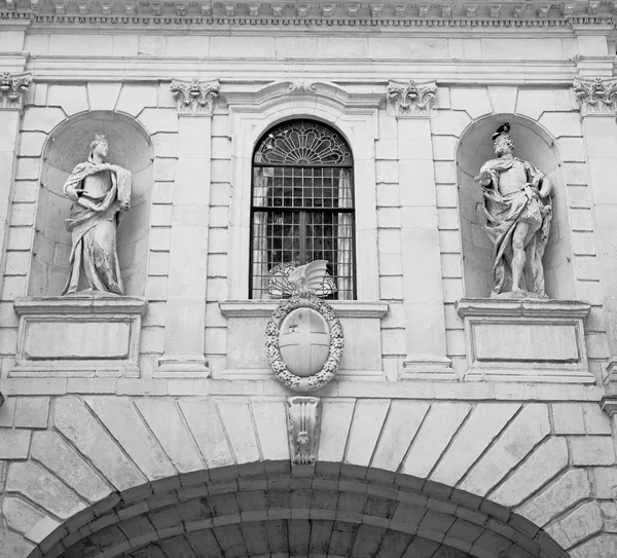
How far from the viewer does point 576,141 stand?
16922 millimetres

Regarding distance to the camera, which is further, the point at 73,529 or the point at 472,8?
the point at 472,8

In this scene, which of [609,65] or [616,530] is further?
[609,65]

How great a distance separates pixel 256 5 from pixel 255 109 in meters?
1.69

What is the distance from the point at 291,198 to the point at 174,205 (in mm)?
1765

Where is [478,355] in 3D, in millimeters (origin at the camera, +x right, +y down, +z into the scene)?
(2260, 1010, 15297)

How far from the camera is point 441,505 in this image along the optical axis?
1512 cm

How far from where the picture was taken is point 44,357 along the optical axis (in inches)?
600

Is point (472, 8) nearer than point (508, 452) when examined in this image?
No

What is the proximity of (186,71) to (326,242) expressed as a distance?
11.0ft

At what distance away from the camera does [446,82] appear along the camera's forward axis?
56.6 ft

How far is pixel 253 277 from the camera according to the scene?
1638cm

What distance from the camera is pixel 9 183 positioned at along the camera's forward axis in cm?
1638

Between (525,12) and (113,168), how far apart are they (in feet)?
22.0

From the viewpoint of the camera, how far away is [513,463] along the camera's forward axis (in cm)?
1462

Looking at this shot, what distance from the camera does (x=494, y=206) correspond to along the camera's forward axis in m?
16.5

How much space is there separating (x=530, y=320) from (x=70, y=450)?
6.28 m

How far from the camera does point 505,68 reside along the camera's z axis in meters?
17.4

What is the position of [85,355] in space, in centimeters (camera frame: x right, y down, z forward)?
(-294, 101, 1523)

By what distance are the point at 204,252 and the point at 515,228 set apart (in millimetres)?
4369

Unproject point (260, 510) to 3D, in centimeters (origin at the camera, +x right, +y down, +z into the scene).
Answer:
(-64, 312, 1552)
